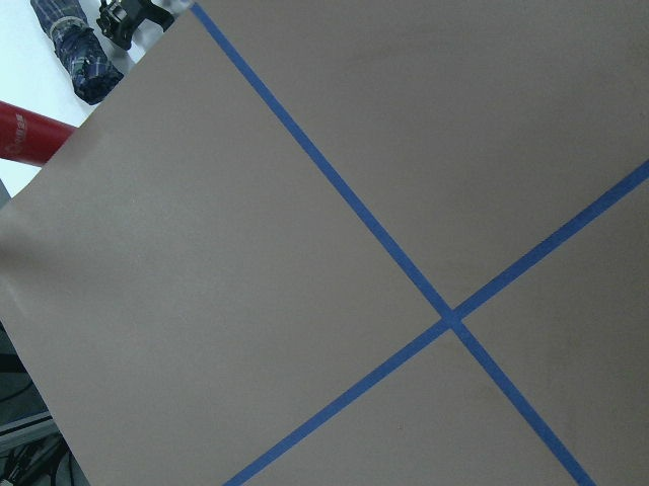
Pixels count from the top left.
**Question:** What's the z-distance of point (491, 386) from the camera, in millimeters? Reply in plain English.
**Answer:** Point (491, 386) appears at a camera distance of 371 mm.

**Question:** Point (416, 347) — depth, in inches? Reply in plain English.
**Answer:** Point (416, 347) has a depth from the camera of 15.4 in.

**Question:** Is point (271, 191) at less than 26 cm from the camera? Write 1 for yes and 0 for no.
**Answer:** 0

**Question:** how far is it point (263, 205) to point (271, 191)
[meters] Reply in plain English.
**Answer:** Point (271, 191) lies at a distance from point (263, 205) of about 0.015 m.

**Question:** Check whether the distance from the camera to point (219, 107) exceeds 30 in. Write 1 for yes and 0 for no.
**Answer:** 0

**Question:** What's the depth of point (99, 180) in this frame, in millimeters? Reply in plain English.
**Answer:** In this image, the depth of point (99, 180) is roughly 506 mm.

